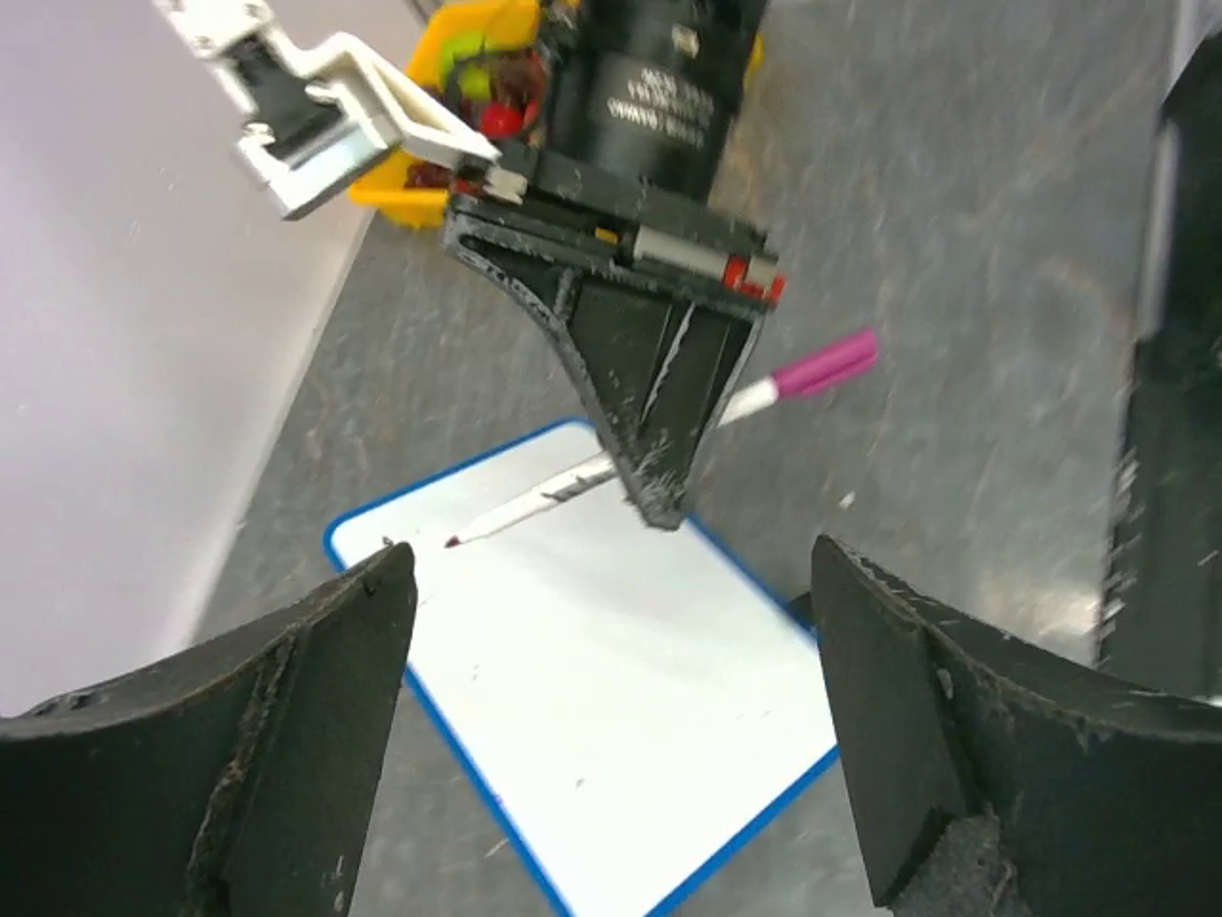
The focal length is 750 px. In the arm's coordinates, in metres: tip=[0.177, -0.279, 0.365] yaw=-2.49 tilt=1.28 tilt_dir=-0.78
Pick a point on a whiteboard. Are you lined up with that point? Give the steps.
Whiteboard: pixel (621, 688)
Spot straight below the gripper: (870, 694)
Error right in the picture ≈ -0.119 m
Error up in the picture ≈ 0.002 m
Picture right, in the arm's axes = (cos(yaw), sin(yaw)) = (cos(-2.49), sin(-2.49)) = (-0.795, -0.606)
Picture up, in the arm's axes = (-sin(yaw), cos(yaw)) = (0.606, -0.795)
Move = error right × picture right + error up × picture up = -0.119 × (-0.795, -0.606) + 0.002 × (0.606, -0.795) = (0.096, 0.071) m
New position = tip + move = (0.177, -0.279) + (0.096, 0.071) = (0.273, -0.208) m
Distance to move = √(0.096² + 0.071²) = 0.119 m
Lined up (within 0.02 m)? 0.119 ≥ 0.02, so no
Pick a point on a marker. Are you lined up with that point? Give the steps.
Marker: pixel (821, 371)
Spot straight below the gripper: (870, 694)
Error right in the picture ≈ 0.031 m (as if seen from straight overhead; perspective puts the point's pixel left of the landing spot)
Error up in the picture ≈ 0.083 m
Picture right, in the arm's axes = (cos(yaw), sin(yaw)) = (cos(-2.49), sin(-2.49)) = (-0.795, -0.606)
Picture up, in the arm's axes = (-sin(yaw), cos(yaw)) = (0.606, -0.795)
Move = error right × picture right + error up × picture up = 0.031 × (-0.795, -0.606) + 0.083 × (0.606, -0.795) = (0.026, -0.085) m
New position = tip + move = (0.177, -0.279) + (0.026, -0.085) = (0.203, -0.364) m
Distance to move = √(0.026² + (-0.085)²) = 0.089 m
Lined up (within 0.02 m)? 0.089 ≥ 0.02, so no
